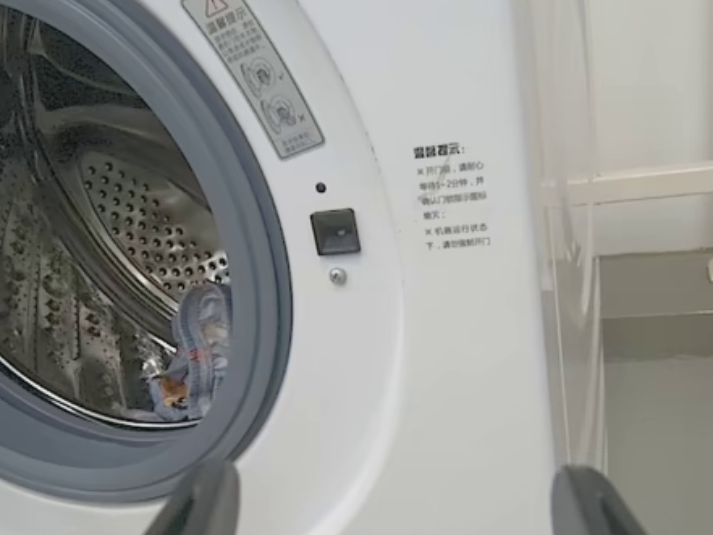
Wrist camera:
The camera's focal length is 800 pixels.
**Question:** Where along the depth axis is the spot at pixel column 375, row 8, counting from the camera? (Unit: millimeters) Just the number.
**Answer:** 316

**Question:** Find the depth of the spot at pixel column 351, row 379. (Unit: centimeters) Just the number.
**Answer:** 40.2

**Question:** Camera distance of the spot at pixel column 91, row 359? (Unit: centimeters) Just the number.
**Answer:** 71.4

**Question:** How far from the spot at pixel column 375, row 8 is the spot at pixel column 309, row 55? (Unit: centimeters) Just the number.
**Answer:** 4.1

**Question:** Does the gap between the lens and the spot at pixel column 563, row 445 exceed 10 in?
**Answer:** yes

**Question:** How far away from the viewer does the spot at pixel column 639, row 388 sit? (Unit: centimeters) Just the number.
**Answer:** 101.7

